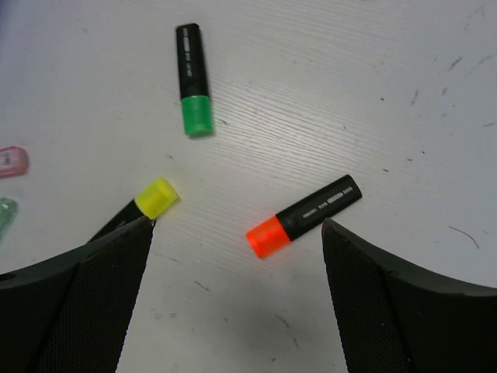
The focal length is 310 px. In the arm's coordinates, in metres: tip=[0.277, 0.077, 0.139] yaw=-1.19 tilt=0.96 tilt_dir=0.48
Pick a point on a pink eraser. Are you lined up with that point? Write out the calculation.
Pink eraser: at (14, 155)
Going straight down, the gripper lands at: (261, 218)
Gap right in the picture ≈ -0.251 m
Gap up in the picture ≈ 0.059 m
Picture right, in the arm's axes = (cos(yaw), sin(yaw)) = (cos(-1.19), sin(-1.19)) = (0.372, -0.928)
Picture up, in the arm's axes = (-sin(yaw), cos(yaw)) = (0.928, 0.372)
Move = gap right × picture right + gap up × picture up = -0.251 × (0.372, -0.928) + 0.059 × (0.928, 0.372) = (-0.039, 0.255) m
New position = tip + move = (0.277, 0.077) + (-0.039, 0.255) = (0.238, 0.332) m
Length of the move = √((-0.039)² + 0.255²) = 0.258 m
Lined up (within 0.02 m)? 0.258 ≥ 0.02, so no
